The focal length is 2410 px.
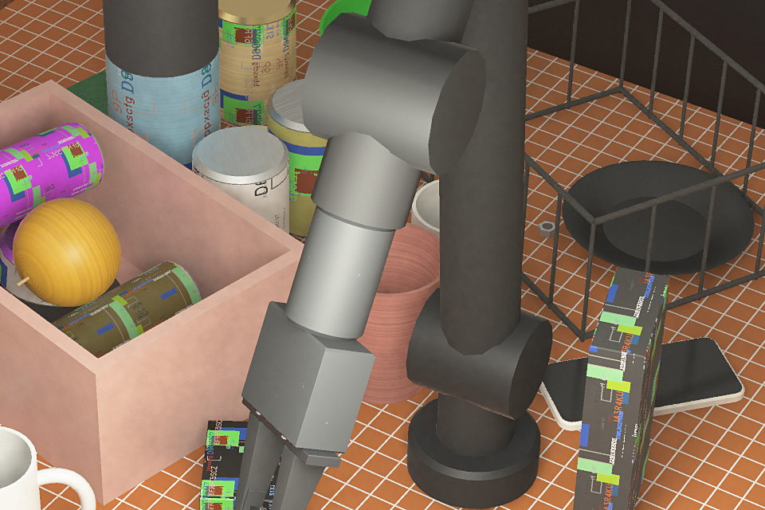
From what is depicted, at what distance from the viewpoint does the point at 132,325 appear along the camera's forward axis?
69.40 inches

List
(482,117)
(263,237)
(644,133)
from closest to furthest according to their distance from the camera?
1. (482,117)
2. (263,237)
3. (644,133)

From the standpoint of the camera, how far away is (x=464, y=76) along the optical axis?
1.300 m

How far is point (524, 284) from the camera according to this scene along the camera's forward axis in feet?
6.190

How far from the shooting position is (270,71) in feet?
6.604

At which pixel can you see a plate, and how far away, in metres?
(671, 220), 1.952 metres

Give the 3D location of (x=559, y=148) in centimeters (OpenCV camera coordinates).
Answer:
(15.0, -9.0, 203.6)

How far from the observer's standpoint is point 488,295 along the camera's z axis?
5.180 ft

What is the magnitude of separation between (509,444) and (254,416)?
346mm

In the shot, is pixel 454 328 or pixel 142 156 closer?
pixel 454 328

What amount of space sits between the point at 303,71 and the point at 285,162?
0.310 metres

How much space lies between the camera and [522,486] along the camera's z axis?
1684mm

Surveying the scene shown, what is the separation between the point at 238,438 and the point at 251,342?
0.070 metres

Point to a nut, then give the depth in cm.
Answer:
[547, 229], 194.4 cm

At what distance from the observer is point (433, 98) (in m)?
1.277

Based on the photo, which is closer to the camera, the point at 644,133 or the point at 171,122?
the point at 171,122

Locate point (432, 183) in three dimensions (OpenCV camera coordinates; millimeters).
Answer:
(38, -55, 1847)

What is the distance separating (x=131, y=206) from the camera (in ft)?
6.079

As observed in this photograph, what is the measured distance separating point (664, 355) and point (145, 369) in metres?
0.410
